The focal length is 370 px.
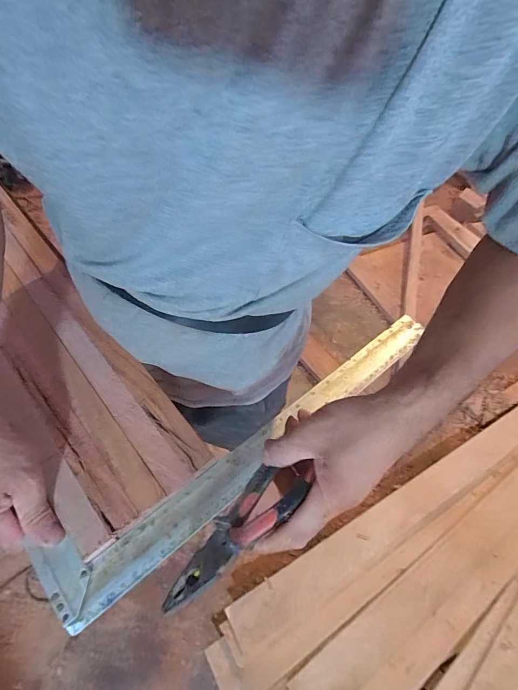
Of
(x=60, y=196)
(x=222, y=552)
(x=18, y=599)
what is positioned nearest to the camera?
(x=60, y=196)

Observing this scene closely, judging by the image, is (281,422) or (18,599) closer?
(281,422)

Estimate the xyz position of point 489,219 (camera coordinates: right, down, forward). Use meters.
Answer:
(0.181, -0.099, 0.295)

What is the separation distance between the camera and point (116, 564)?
0.33m

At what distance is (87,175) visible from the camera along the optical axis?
236 millimetres

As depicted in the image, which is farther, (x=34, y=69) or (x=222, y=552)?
(x=222, y=552)

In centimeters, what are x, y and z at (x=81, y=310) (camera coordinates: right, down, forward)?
(-22.2, -4.3, 46.8)

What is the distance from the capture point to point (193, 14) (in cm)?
16.0

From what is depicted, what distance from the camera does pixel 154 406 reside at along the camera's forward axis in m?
0.40

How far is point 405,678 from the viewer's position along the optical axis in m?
0.89

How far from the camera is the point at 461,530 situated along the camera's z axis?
3.604 feet

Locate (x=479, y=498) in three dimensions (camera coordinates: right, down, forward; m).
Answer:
(0.682, 0.474, 1.157)

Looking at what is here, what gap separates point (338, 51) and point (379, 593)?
117.4cm

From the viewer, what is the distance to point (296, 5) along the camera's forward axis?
157mm

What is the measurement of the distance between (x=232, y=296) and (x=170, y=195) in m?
0.10

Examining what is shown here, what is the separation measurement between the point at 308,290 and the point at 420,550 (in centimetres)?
101.5

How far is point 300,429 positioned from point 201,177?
198mm

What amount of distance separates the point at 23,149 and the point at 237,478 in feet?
1.07

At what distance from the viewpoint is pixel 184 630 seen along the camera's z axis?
99.8cm

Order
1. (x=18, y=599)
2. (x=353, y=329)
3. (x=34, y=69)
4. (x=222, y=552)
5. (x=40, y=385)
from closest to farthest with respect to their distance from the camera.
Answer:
(x=34, y=69)
(x=222, y=552)
(x=40, y=385)
(x=18, y=599)
(x=353, y=329)

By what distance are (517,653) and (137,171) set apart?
1319 millimetres

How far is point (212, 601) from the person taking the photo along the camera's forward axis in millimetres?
1041

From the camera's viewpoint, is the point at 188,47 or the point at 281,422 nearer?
the point at 188,47
